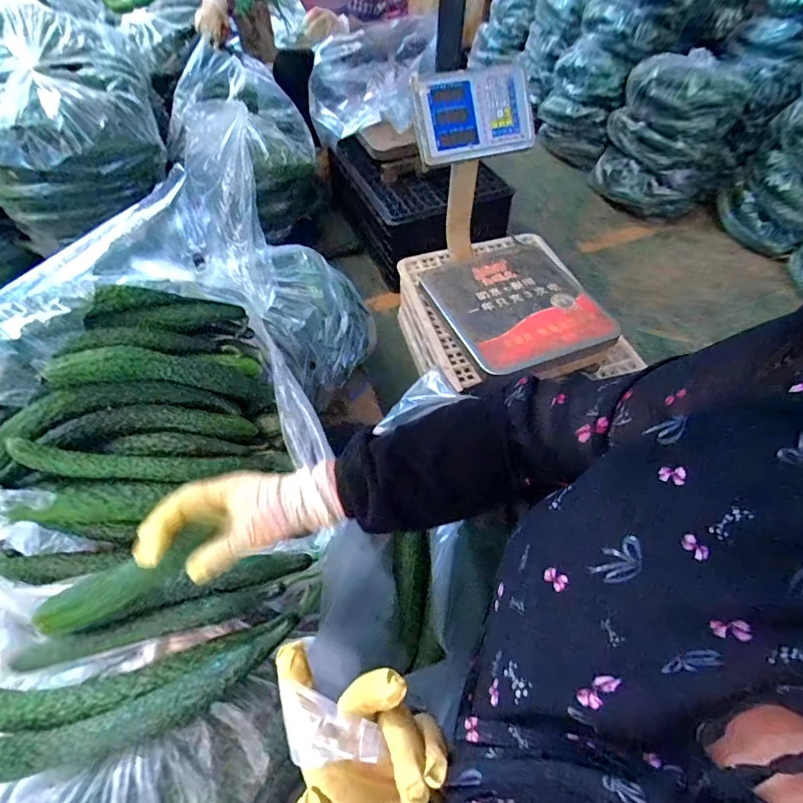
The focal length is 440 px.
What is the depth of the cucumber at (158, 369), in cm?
58.8
